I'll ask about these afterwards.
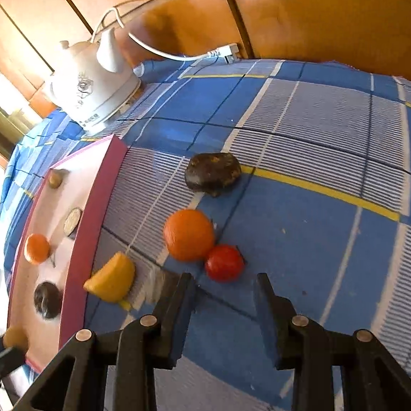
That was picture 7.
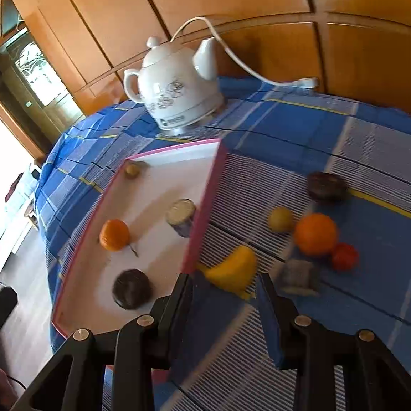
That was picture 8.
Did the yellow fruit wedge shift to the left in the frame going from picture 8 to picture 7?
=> yes
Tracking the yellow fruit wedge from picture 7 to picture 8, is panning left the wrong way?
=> yes
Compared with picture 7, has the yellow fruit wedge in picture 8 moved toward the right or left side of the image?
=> right
